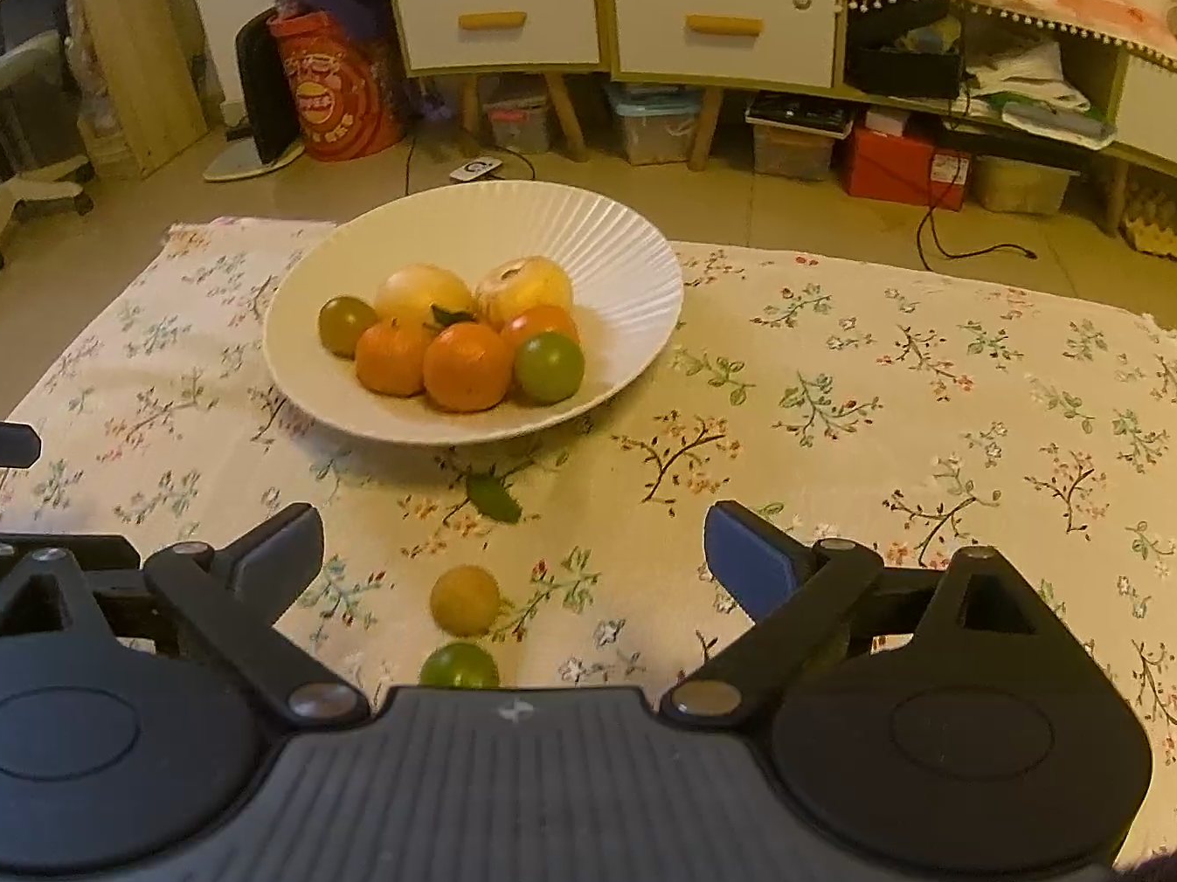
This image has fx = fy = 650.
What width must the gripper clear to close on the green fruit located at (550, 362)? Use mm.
28

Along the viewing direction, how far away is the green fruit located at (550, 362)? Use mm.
256

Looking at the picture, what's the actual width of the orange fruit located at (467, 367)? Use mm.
38

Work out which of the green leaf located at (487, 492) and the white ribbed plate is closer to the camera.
green leaf

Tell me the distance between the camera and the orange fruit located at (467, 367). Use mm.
263

